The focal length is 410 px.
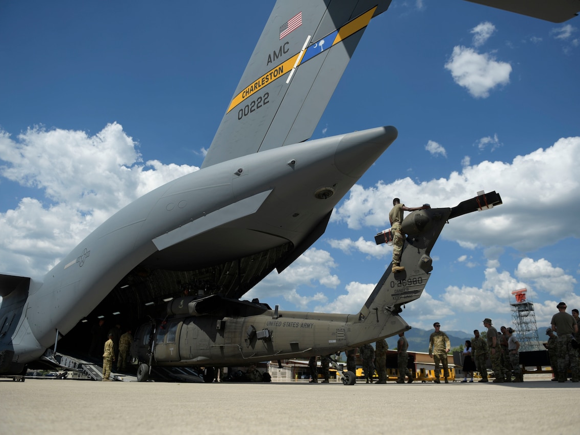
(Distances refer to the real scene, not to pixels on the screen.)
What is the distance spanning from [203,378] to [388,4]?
9.90 metres

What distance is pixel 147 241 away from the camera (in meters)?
9.31

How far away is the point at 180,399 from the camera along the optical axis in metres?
3.87

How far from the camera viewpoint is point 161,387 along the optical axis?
6279mm

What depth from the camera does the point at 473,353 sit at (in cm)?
1010

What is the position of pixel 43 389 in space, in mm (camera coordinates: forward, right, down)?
(5443, -3218, 2243)

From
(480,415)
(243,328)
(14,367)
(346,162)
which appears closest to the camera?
(480,415)

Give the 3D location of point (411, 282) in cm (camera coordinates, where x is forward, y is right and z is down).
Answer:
(709, 213, 113)

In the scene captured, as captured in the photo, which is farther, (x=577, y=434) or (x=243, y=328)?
(x=243, y=328)

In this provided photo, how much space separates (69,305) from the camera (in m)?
10.6

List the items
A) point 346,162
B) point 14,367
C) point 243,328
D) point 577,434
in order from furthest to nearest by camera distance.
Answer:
point 14,367 → point 243,328 → point 346,162 → point 577,434

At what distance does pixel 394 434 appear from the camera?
187cm

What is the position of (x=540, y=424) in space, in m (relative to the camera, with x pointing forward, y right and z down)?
(2.15, 1.35, 1.11)

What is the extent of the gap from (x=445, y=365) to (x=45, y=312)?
10775 millimetres

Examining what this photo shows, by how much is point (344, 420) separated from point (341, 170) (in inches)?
215

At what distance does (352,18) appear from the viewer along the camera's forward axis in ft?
25.7

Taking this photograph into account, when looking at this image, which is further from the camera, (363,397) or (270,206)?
(270,206)

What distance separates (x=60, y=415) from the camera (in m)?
2.59

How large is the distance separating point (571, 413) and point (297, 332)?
573 cm

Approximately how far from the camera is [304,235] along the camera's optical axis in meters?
9.99

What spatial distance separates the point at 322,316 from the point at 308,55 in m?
5.40

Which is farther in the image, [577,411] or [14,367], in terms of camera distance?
[14,367]

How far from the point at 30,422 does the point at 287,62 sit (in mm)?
8322
